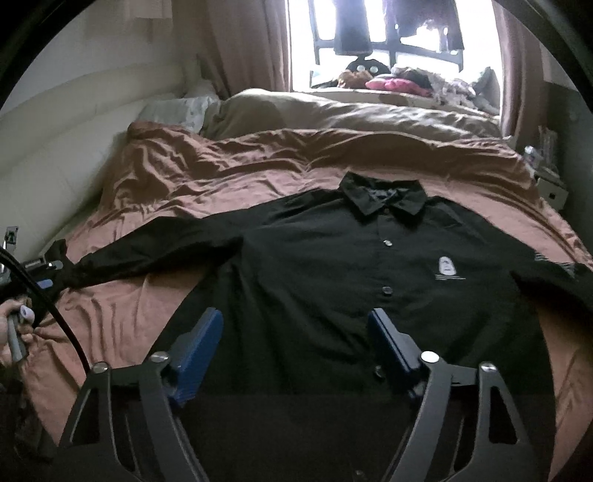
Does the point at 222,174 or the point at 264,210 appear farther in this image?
the point at 222,174

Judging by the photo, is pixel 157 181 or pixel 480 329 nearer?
pixel 480 329

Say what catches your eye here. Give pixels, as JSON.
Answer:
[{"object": "black shirt", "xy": [334, 267]}]

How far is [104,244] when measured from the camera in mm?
451

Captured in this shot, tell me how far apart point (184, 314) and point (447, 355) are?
326 mm

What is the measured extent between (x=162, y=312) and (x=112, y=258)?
0.686 ft

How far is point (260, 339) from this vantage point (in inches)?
9.67

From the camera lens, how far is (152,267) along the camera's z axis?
1.166 feet

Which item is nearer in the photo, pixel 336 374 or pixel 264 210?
pixel 336 374

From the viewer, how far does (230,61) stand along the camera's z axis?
1.090 m

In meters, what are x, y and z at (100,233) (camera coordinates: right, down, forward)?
(-0.555, -0.040, 0.497)

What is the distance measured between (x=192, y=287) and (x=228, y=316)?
0.099 m

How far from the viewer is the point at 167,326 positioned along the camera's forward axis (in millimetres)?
256

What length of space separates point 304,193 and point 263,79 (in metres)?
1.153

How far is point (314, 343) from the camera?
0.237 meters

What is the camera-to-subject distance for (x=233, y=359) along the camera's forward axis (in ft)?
0.741

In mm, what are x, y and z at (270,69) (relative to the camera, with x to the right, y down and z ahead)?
(-144, -1081, 1108)

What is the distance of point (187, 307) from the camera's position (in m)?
0.281
